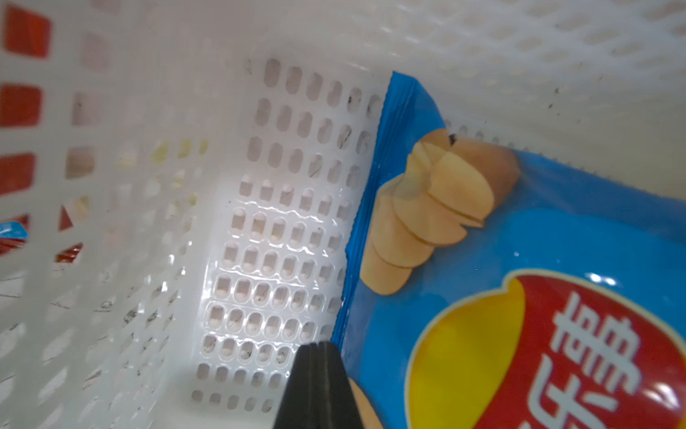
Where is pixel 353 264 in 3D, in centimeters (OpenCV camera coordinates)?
(0.4, 2.1, 14.6)

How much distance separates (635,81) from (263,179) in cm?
13.5

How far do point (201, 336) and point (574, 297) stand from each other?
152 mm

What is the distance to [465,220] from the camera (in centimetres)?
10.7

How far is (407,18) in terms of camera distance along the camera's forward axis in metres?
0.093

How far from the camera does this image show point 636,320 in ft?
0.300

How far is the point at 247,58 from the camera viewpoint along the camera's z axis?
0.120 m

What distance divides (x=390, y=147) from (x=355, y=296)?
60mm

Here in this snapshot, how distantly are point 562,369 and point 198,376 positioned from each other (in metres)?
0.155

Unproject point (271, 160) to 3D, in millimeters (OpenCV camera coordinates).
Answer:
(-32, -23, 135)

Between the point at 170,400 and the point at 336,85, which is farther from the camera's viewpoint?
the point at 170,400

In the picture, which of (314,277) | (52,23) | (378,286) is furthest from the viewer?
(314,277)

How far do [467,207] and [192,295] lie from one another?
12.6 cm

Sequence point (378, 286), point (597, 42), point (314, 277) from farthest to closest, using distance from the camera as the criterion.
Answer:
point (314, 277)
point (378, 286)
point (597, 42)

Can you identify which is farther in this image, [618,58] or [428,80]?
[428,80]

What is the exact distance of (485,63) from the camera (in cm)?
11.1

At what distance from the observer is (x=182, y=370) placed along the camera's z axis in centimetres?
15.7

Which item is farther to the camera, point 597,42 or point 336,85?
point 336,85

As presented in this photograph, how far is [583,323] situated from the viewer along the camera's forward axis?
0.306ft

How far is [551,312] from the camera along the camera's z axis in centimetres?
9.6

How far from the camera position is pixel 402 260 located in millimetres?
115

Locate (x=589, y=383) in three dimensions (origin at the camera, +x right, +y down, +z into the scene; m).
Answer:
(0.064, 0.041, 0.091)

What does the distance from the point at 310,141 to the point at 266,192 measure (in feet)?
0.098
